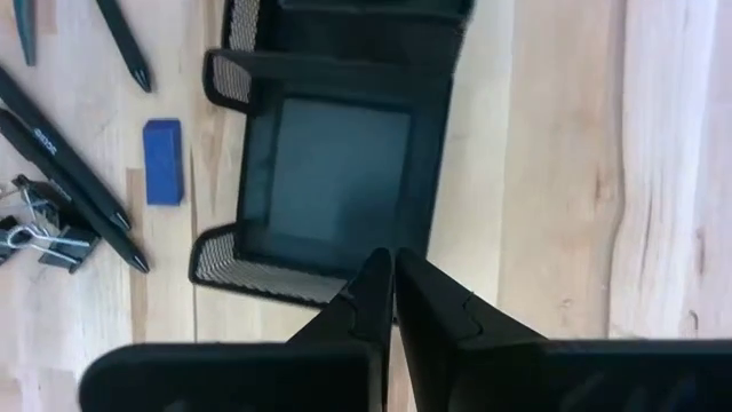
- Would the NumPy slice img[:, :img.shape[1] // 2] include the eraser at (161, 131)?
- yes
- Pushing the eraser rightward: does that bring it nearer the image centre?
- yes
